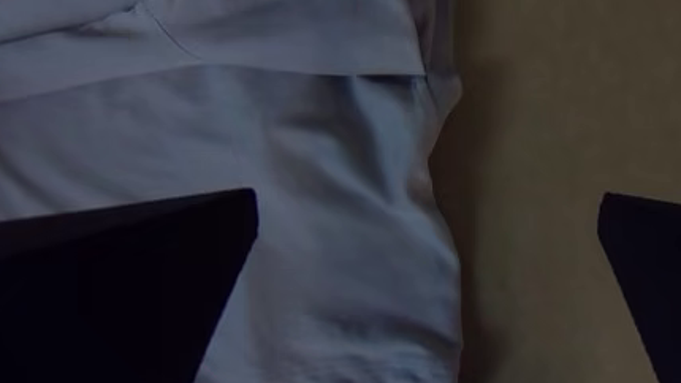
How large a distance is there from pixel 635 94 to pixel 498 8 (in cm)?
10.3

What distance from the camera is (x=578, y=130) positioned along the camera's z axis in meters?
0.30

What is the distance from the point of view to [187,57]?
0.36m

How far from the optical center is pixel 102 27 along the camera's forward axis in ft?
1.27

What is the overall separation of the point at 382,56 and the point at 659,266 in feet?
0.83

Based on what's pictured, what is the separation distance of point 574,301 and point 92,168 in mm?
347

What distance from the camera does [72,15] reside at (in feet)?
1.33

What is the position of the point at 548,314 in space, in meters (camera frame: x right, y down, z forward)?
(0.118, 0.077, 0.301)

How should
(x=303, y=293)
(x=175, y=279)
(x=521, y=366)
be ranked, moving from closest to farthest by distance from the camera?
(x=175, y=279) < (x=521, y=366) < (x=303, y=293)

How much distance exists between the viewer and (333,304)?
331 mm

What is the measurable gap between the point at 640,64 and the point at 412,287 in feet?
0.64

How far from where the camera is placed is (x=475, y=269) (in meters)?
0.31

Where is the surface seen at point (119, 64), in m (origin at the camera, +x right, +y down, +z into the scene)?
(-0.169, -0.087, 0.381)

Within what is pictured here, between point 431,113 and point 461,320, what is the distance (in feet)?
0.41

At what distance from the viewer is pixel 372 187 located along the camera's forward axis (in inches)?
12.92

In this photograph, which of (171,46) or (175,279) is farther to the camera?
(171,46)

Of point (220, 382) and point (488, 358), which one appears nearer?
point (488, 358)

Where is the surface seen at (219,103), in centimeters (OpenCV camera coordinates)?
(-8.3, -5.7, 36.0)

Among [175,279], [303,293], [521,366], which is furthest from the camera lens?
[303,293]

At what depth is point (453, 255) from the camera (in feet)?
1.03

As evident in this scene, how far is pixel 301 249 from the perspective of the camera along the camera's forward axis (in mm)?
341

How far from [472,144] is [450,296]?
9.2 cm
